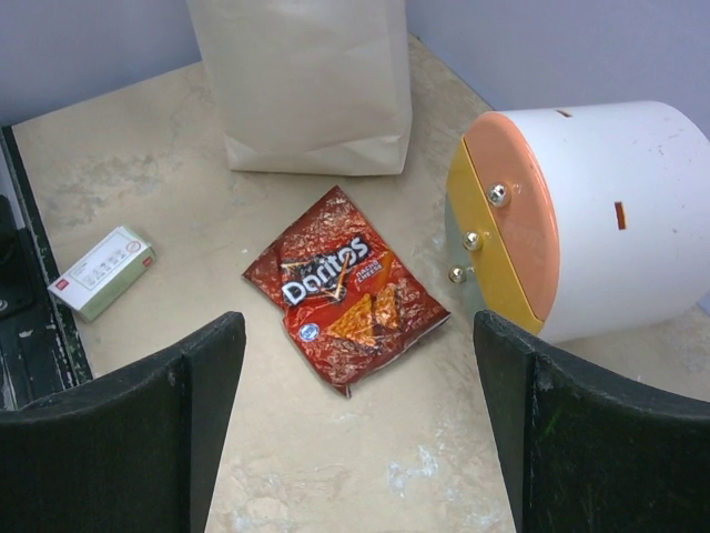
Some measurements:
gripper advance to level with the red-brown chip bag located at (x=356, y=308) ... 22 cm.
